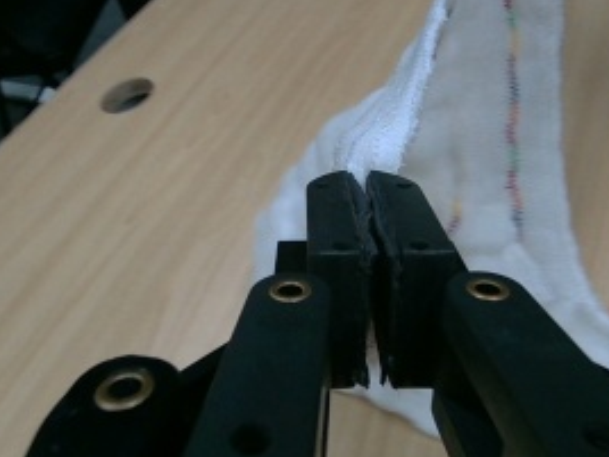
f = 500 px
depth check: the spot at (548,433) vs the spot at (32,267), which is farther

the spot at (32,267)

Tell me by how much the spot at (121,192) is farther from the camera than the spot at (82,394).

11.9 in

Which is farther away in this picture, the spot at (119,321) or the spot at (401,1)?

the spot at (401,1)

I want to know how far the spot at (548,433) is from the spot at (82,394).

2.1 in

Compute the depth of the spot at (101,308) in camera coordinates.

11.9 in

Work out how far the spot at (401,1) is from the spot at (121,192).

11.6 in

